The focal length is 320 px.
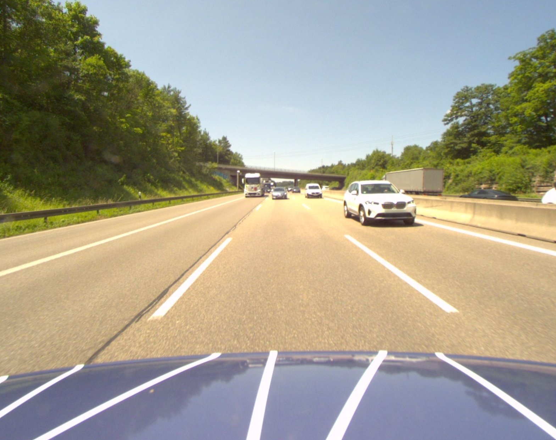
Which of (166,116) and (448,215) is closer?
(448,215)

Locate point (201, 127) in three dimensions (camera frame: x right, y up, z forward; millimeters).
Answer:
(-17636, 21285, 72185)

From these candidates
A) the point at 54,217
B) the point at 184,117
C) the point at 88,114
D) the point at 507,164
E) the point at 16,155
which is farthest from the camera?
the point at 184,117

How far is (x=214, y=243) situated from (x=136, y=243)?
2.40 m

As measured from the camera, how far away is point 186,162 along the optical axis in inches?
2445

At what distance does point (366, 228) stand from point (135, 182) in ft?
87.7

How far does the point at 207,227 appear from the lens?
13.6 metres

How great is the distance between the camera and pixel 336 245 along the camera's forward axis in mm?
8980

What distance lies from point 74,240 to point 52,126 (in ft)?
63.0

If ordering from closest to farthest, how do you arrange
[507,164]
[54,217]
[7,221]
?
[7,221], [54,217], [507,164]

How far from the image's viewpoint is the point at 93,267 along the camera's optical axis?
278 inches

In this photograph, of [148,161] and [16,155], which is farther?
[148,161]

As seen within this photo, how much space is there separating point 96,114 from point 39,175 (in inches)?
473

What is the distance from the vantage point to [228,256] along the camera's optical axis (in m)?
7.87

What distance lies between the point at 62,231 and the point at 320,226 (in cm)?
1040

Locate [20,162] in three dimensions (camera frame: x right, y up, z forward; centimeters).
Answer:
(-1583, 356, 1932)

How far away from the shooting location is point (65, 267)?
23.6ft

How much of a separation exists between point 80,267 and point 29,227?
7.61 meters

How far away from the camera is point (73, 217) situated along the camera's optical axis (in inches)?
620

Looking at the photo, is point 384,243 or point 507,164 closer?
point 384,243

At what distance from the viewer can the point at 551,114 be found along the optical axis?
5800cm

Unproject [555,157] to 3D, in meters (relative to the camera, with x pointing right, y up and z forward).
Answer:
(29.66, 6.82, 34.63)

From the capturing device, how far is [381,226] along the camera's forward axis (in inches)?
500
